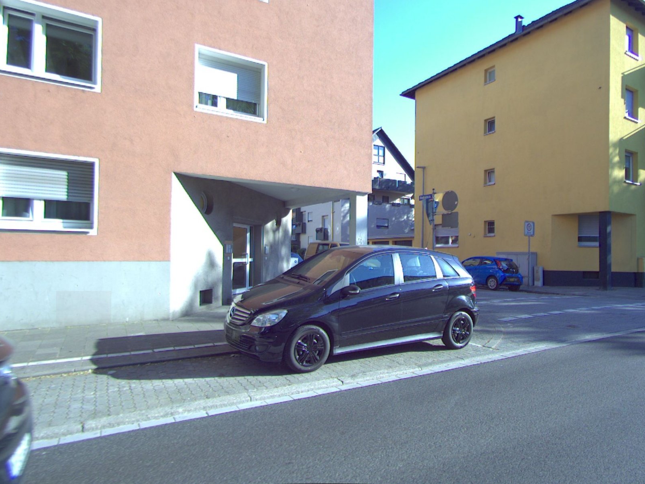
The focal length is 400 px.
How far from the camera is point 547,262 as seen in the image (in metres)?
19.3

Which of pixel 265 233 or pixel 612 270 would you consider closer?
pixel 265 233

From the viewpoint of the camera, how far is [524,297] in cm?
1315

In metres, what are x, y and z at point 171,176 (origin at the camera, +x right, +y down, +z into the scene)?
(-3.17, -1.33, 8.36)

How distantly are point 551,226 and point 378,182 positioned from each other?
2574 centimetres

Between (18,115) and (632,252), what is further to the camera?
(632,252)

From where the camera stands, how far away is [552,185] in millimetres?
19120

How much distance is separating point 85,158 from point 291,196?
23.1ft

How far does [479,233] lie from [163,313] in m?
19.1

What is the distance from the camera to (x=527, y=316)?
31.0 ft

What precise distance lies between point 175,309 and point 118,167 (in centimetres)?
299

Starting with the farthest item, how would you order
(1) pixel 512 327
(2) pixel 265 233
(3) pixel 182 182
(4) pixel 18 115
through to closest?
(2) pixel 265 233 → (3) pixel 182 182 → (1) pixel 512 327 → (4) pixel 18 115

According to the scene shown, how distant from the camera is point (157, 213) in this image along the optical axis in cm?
818

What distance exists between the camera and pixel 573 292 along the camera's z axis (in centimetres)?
1554

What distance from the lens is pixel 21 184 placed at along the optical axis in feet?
23.8

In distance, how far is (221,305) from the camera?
9706 millimetres

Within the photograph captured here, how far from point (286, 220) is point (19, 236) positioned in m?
8.75

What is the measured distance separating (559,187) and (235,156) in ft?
54.3

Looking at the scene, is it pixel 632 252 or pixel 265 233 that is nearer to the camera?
pixel 265 233

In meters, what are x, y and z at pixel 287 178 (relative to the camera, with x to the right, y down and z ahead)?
(-0.84, -1.47, 9.60)

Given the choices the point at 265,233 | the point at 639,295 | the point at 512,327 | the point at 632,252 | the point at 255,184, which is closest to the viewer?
the point at 512,327

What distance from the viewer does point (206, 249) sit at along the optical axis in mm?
9680

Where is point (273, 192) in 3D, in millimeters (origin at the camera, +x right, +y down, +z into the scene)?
(-1634, -1586, 13362)
